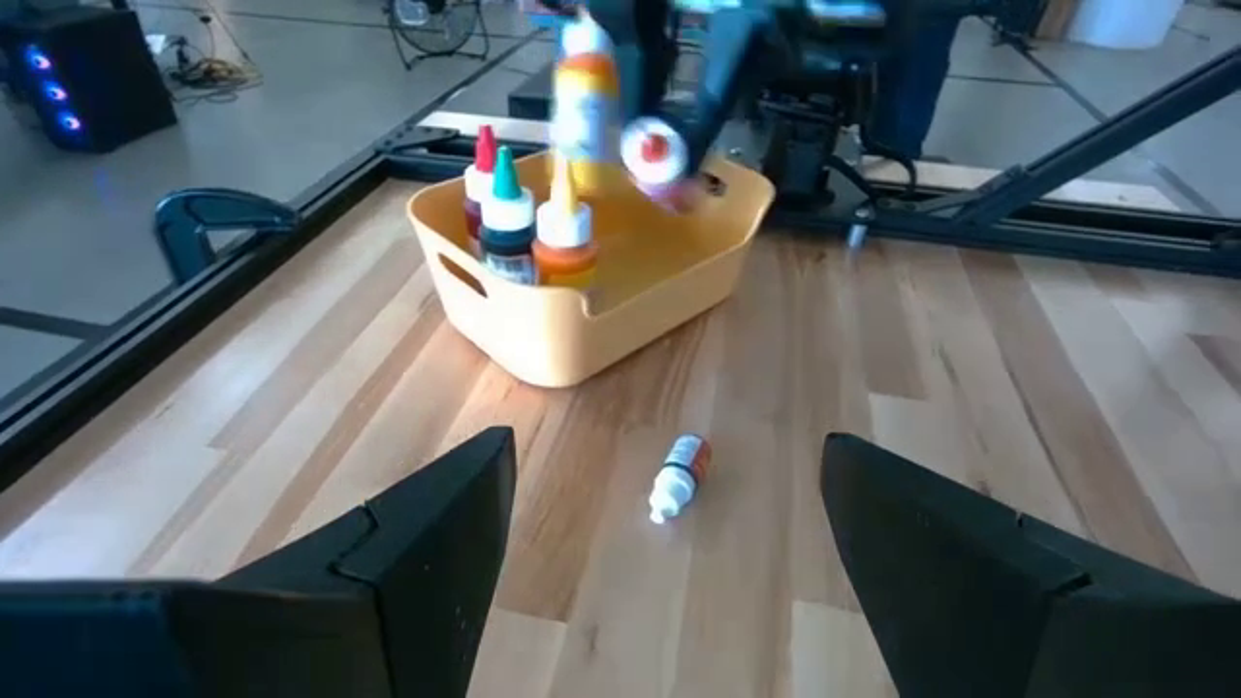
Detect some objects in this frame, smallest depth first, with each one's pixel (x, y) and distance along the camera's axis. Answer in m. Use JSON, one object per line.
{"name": "orange glue bottle", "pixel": [565, 251], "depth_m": 0.342}
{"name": "black clamp", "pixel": [185, 220], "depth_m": 0.443}
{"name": "yellow plastic basket", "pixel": [658, 270], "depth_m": 0.444}

